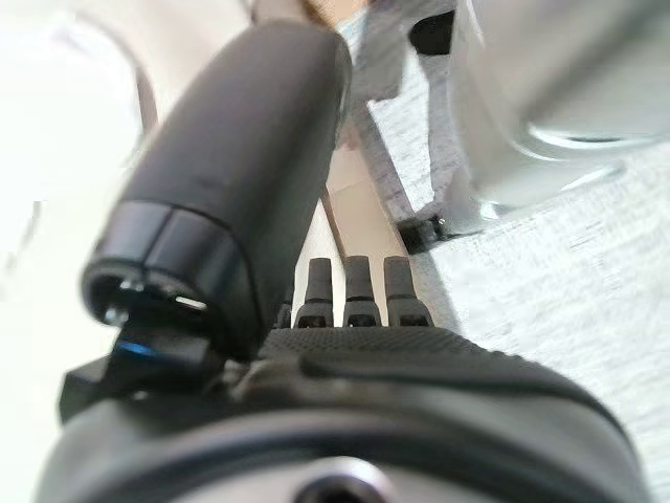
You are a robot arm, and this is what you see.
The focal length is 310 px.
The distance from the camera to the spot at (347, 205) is 16.9 inches.
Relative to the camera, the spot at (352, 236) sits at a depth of 17.2 inches.
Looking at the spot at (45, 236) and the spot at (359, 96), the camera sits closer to the spot at (45, 236).
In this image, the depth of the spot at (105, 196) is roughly 12.0 inches.
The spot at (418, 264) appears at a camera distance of 23.1 inches.
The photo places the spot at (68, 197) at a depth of 12.1 inches.
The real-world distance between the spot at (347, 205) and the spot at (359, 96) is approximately 13.0 inches.
